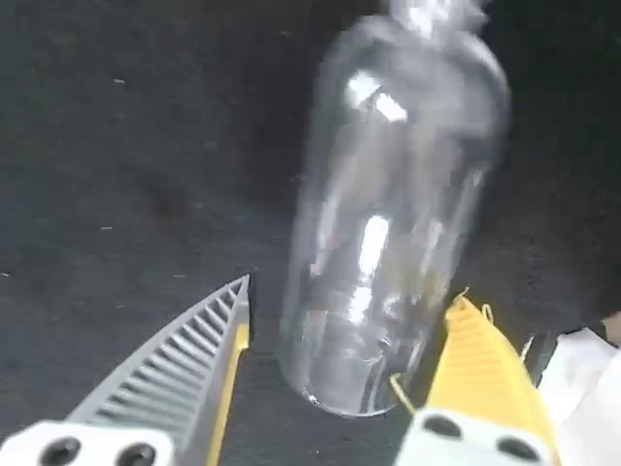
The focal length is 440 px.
further back: the spot at pixel column 221, row 90 or the spot at pixel column 586, row 369: the spot at pixel column 586, row 369
the spot at pixel column 33, row 287 z-depth: 6.4 inches
camera depth of the spot at pixel column 575, row 239: 5.4 inches
dist the spot at pixel column 33, row 287 to the spot at pixel column 221, row 90: 4.1 inches
